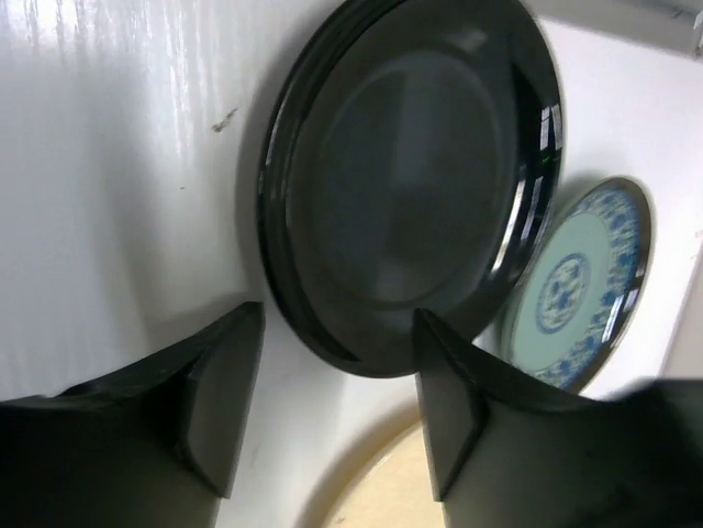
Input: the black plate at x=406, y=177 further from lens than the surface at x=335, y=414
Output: No.
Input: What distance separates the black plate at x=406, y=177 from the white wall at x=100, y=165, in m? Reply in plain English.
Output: The distance from the black plate at x=406, y=177 to the white wall at x=100, y=165 is 0.102 m.
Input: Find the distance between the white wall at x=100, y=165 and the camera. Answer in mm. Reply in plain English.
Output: Along the camera's viewing axis, the white wall at x=100, y=165 is 113 mm out.
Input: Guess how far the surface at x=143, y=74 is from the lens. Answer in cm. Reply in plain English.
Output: In camera coordinates, the surface at x=143, y=74 has a depth of 11.3 cm.
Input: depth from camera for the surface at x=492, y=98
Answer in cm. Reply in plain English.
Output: From the lens, the surface at x=492, y=98 is about 17.8 cm away.
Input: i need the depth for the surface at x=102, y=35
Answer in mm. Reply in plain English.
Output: From the lens, the surface at x=102, y=35 is about 105 mm away.
